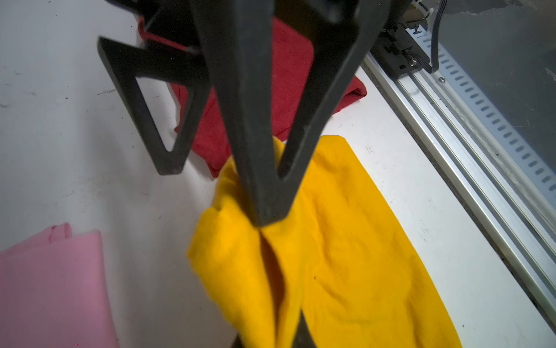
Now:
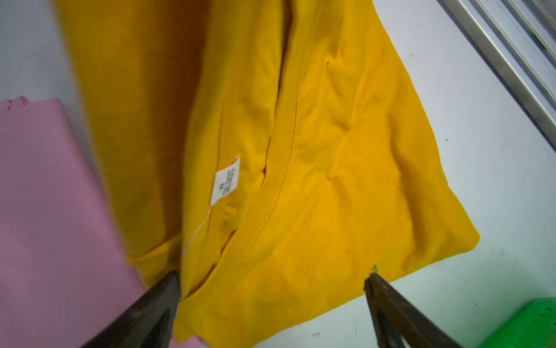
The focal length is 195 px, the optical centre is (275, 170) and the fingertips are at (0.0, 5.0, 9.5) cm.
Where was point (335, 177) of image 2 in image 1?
out of view
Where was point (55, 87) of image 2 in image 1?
[99, 216]
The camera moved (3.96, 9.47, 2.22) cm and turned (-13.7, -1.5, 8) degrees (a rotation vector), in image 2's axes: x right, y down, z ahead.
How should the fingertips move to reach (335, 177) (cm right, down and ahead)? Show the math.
In image 1: out of view, so can't triangulate
Depth: about 16.6 cm
Right of the camera = (x - centre x) * depth / focal length = (335 - 275) * 16.6 / 195 = 5.1 cm
Down from the camera = (y - centre y) * depth / focal length = (177 - 170) * 16.6 / 195 = 0.6 cm
Offset = (right, down, depth) - fingertips = (5.1, 0.6, 16.6) - (0.0, 5.0, 9.5) = (5.1, -4.4, 7.1) cm
Between the fingers? no
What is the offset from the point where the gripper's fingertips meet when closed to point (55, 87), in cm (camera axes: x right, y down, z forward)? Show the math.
In image 1: (99, 216)
Lens distortion: small
Without the rotation = (99, 216) rotated by (13.7, 1.5, -8) degrees = (119, 190)
Parallax in y = 190 - 87 = 103 px
Pixels from centre = 190 - 170 = 20 px
Depth = (focal length * move down - pixels from centre * move ahead) / parallax = (195 * 9.47 - 20 * 2.22) / 103 = (1846.65 - 44.4) / 103 = 1802.25 / 103 = 17.5 cm
Right of the camera: about -19.9 cm
Down from the camera: about -7.0 cm
Offset = (right, down, depth) - fingertips = (-19.9, -7.0, 17.5) - (0.0, 5.0, 9.5) = (-19.9, -12.0, 8.0) cm
Between the fingers? no
